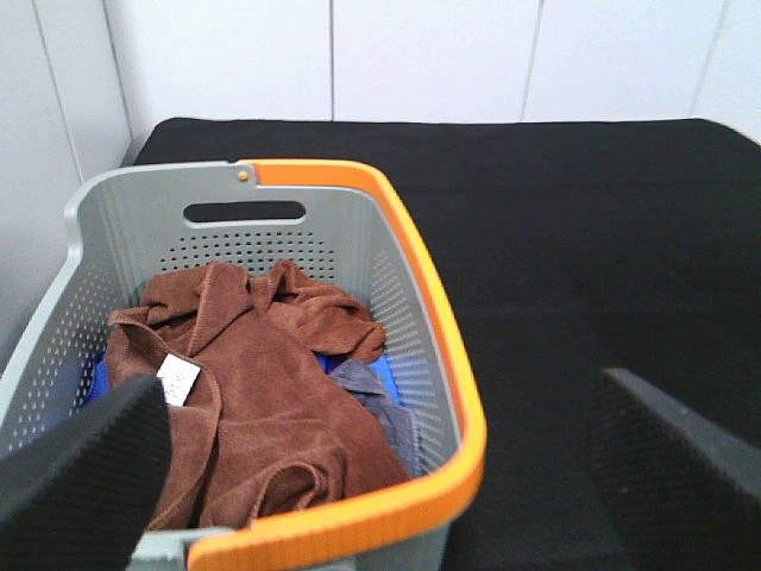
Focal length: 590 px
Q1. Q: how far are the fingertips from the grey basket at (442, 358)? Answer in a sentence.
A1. The gap from the gripper tips to the grey basket at (442, 358) is around 23.9 cm.

